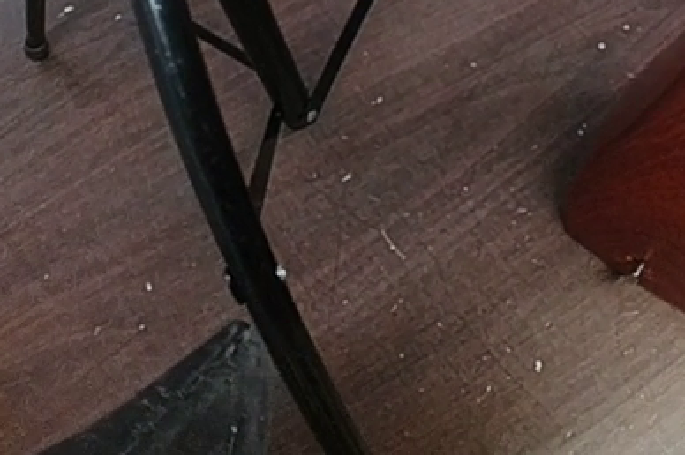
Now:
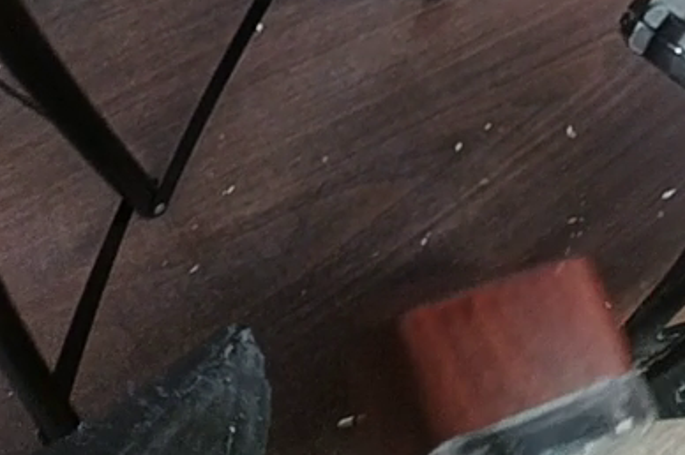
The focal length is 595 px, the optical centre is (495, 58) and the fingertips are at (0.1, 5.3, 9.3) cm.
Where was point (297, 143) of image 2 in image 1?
[443, 53]
